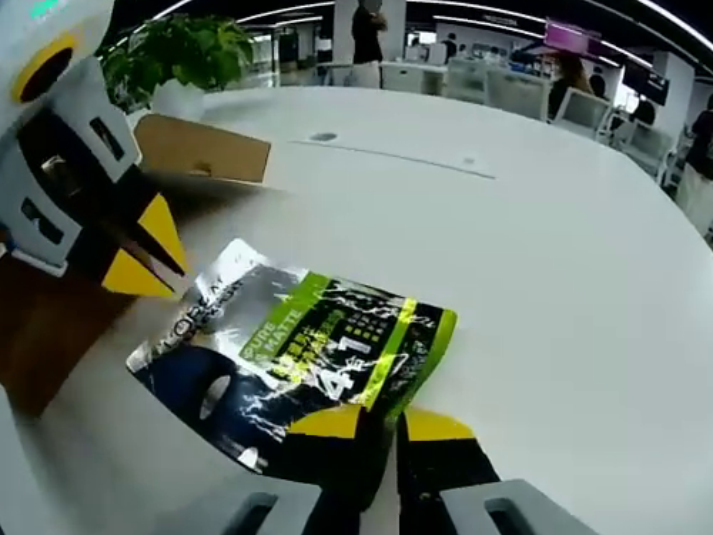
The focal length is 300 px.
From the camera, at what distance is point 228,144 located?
21.5 cm

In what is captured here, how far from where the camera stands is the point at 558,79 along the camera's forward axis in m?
1.706

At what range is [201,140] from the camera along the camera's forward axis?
0.614 feet

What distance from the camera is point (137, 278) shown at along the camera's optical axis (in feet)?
0.396

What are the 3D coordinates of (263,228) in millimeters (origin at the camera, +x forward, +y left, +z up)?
(235, 76, 31)

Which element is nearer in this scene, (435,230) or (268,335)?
(268,335)

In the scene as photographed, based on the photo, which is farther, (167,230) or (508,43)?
(508,43)

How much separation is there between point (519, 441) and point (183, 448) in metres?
0.155

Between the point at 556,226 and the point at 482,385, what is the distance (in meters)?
0.200

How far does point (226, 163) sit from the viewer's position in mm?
221

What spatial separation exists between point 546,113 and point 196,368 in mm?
2064

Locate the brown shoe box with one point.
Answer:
(37, 313)

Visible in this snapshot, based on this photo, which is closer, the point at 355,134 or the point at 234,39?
the point at 355,134

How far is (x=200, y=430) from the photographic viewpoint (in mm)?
112

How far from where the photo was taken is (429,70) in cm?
243.4

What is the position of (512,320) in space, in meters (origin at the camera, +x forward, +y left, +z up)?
(0.162, -0.093, -0.032)

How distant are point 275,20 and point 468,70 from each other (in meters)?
4.328

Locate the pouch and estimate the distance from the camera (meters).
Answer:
[301,354], 0.146 meters

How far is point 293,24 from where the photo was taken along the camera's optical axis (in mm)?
4272
